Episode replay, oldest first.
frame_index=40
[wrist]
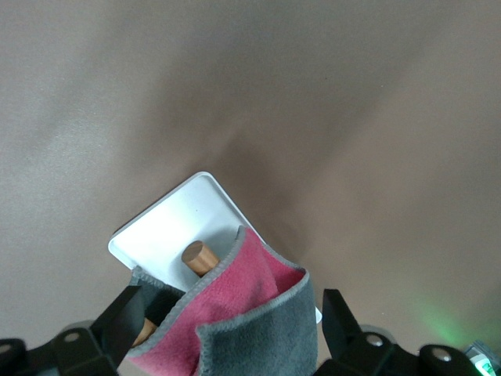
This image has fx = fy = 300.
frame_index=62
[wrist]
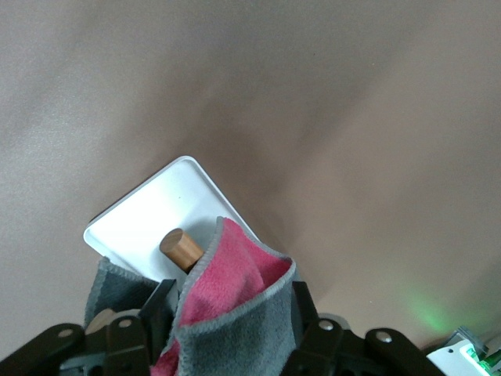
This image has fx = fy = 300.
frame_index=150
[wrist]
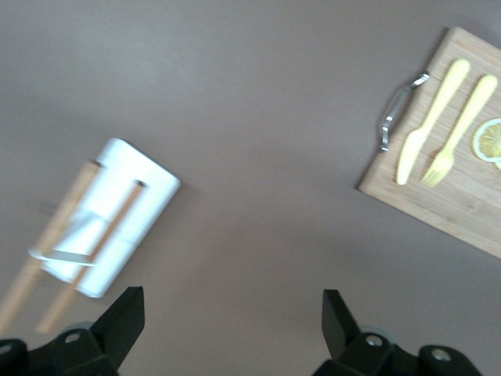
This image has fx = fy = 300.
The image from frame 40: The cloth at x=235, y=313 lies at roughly 16.6 centimetres from the camera.
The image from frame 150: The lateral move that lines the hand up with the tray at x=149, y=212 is 14.0 centimetres left.
